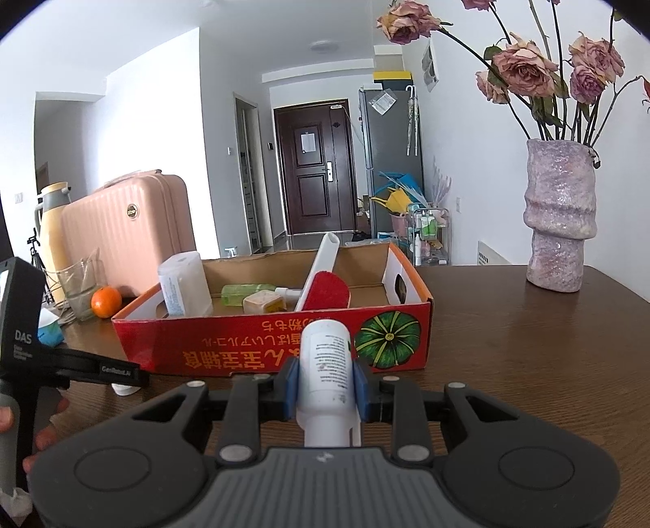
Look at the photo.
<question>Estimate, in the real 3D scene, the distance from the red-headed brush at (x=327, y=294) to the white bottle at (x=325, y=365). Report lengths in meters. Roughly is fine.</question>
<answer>Estimated: 0.21 meters.</answer>
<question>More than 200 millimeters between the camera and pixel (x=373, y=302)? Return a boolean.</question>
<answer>true</answer>
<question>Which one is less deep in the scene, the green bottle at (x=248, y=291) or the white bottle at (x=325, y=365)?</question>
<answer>It's the white bottle.</answer>
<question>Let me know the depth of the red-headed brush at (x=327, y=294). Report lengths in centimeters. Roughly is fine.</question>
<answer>Somewhere near 34 centimeters.</answer>
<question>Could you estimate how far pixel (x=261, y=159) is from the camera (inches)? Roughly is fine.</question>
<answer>About 150 inches.</answer>
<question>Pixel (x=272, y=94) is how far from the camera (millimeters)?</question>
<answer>I'd say 4027 millimeters.</answer>
